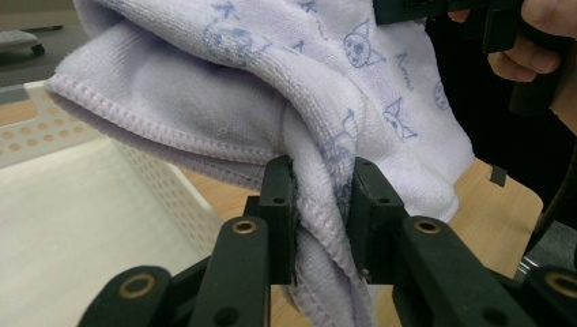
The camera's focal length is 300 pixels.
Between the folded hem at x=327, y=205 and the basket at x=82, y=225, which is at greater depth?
basket
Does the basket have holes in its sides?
Yes, small round ones.
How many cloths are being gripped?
One.
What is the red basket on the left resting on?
The basket is white, not red; it's on a wooden-looking table.
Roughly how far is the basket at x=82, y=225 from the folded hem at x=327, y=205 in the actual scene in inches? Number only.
11.5
